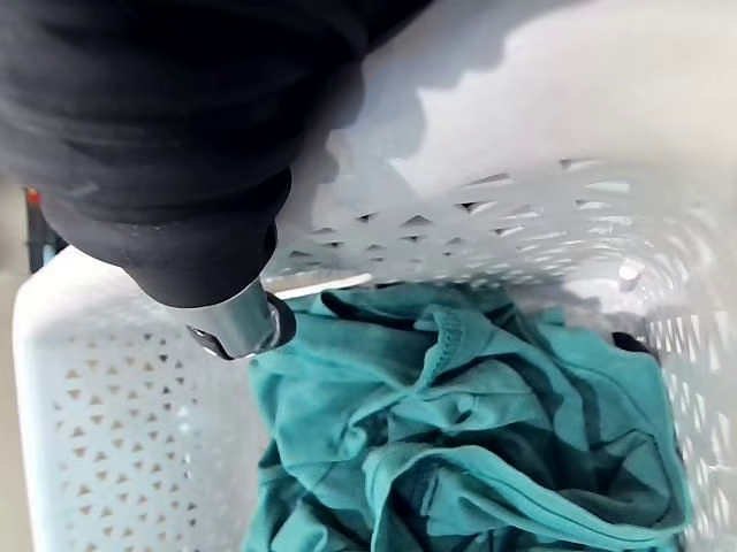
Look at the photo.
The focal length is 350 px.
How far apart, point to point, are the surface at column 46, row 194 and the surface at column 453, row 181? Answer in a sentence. It comes to 0.066 metres.
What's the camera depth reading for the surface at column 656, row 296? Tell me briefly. Roughly 0.120 metres.
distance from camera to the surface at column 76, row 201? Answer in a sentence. I'd say 0.049 metres.
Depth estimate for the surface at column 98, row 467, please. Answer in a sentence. It's 0.184 metres away.
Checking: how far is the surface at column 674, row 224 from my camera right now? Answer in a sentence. The depth is 0.081 metres.
